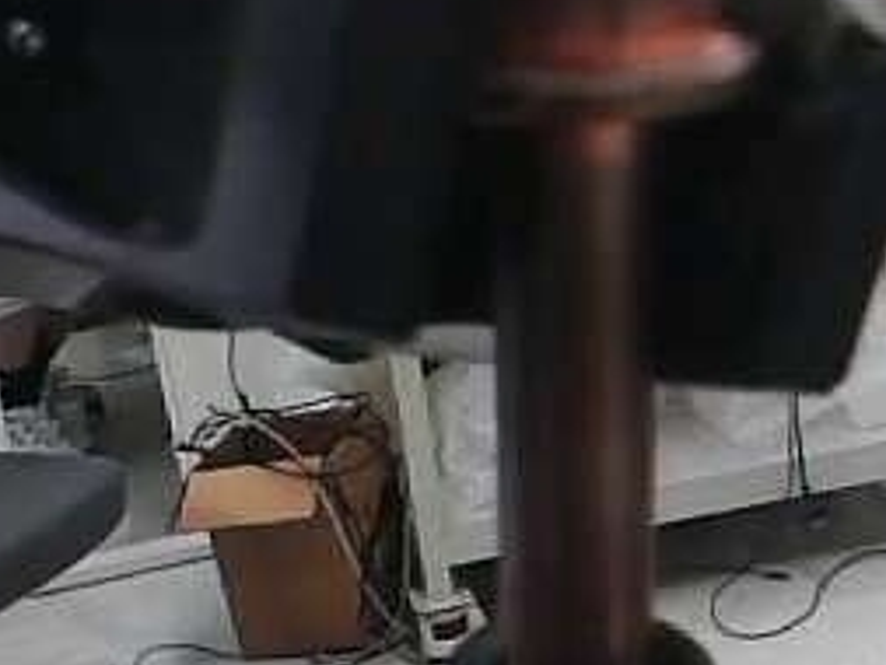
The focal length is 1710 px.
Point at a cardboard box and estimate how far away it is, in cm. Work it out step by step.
Location: (292, 488)
Endpoints: (275, 410), (303, 653)
Span in the image = √((303 - 275)² + (653 - 410)²) = 245 px
True span ≈ 37.1 cm
Depth = focal length · true span / span in the image = 1710 · 37.1 / 245 = 258.9 cm
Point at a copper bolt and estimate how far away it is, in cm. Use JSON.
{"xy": [611, 47], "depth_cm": 9.9}
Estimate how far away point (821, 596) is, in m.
2.52
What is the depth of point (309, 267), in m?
0.10
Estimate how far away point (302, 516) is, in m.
2.39
